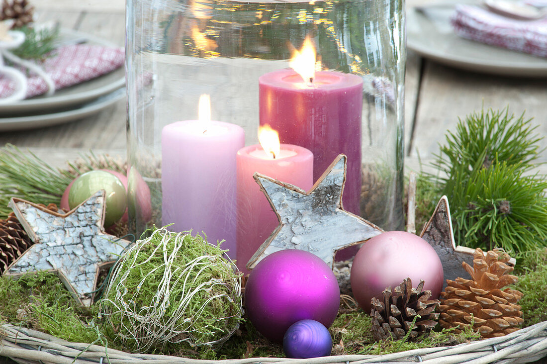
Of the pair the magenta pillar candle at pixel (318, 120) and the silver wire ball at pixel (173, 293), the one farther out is the magenta pillar candle.
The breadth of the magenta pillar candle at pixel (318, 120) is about 65 mm.
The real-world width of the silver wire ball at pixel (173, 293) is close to 85 mm.
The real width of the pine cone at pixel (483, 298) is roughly 53 mm.
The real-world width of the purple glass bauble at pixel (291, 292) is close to 58 mm.
